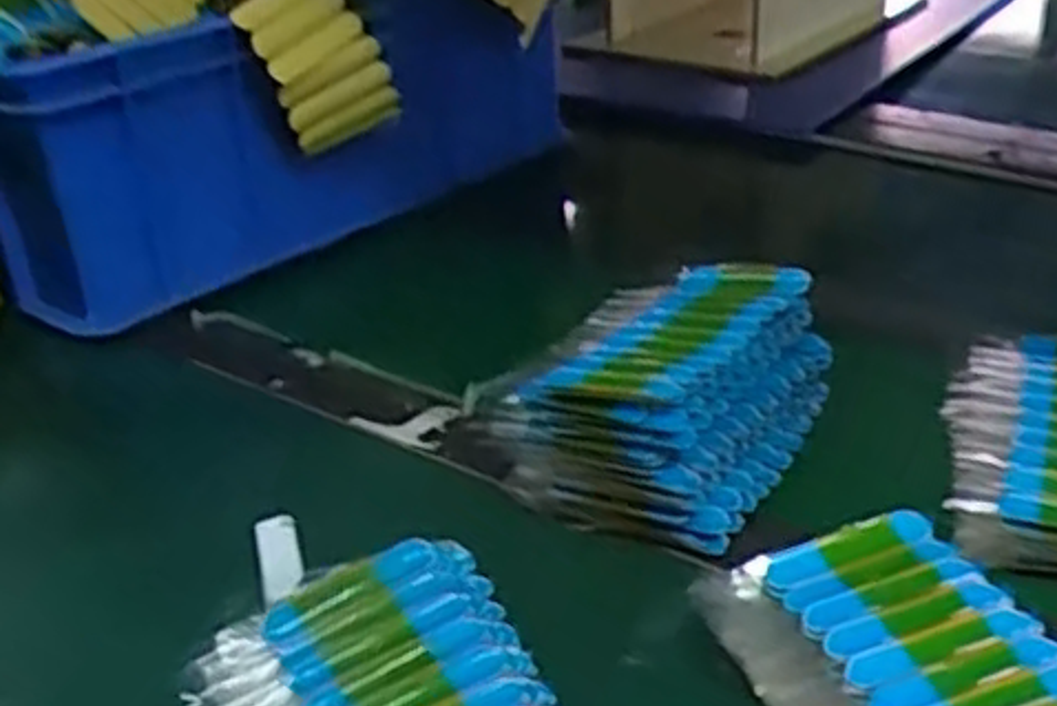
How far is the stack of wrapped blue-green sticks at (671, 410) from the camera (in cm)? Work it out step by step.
Edges: (463, 401), (826, 401)
Physical size ≈ 15.9 cm
Size in the image = 826 − 463 = 363 px
Focal length ≈ 1310 px
Distance from the camera = focal length × physical size ÷ size in the image = 1310 × 15.9 ÷ 363 = 57.4 cm
